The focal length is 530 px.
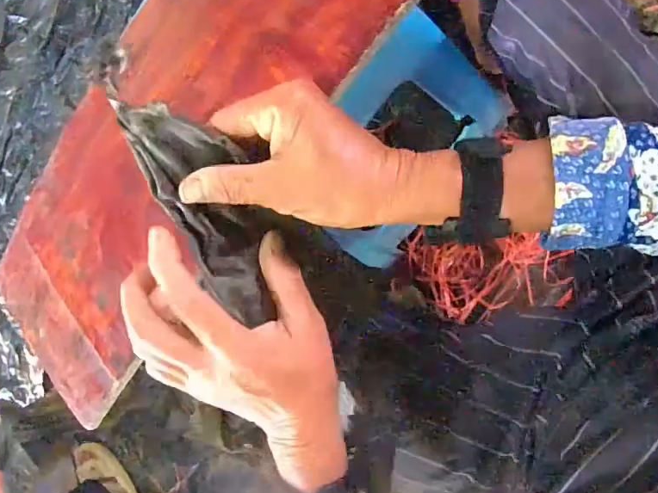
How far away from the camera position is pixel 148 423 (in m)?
1.05

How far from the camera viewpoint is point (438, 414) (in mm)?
453

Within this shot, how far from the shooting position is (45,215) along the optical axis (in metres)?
0.55

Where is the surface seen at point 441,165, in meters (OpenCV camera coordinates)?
(0.058, -0.042, 0.267)

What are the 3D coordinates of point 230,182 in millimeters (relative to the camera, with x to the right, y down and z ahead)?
(-52, -34, 277)

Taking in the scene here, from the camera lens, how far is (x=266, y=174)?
27.3 centimetres

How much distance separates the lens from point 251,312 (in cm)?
31.8

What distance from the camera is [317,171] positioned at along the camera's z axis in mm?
269

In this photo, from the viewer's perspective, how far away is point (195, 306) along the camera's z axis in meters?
0.28

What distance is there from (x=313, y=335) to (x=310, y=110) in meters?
0.13

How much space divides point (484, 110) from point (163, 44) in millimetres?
431

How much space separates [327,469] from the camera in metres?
0.32

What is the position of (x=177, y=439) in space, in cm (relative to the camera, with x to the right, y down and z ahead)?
(-31.9, 41.2, 104.2)

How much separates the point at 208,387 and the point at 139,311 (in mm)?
60

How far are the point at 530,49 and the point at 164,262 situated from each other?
1.105ft

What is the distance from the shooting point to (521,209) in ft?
0.89
